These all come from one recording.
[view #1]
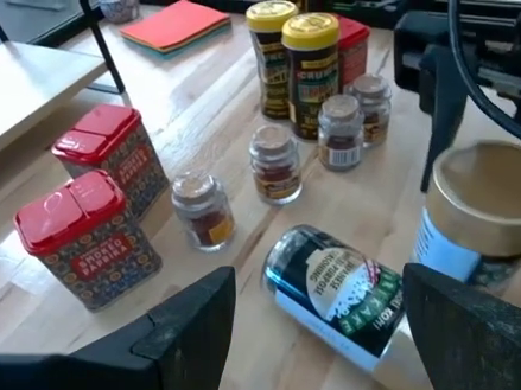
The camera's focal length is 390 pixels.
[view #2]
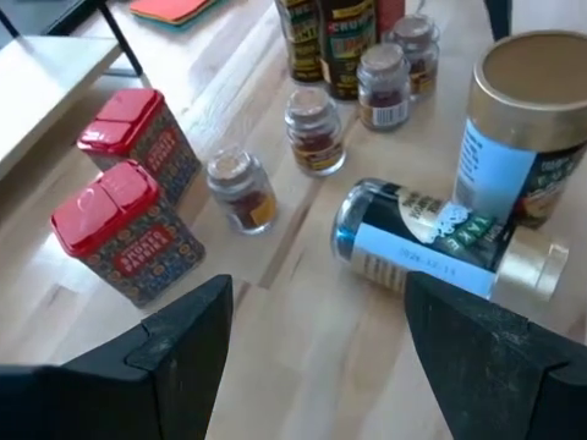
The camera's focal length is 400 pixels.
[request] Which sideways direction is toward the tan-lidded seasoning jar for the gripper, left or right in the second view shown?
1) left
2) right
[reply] 2) right
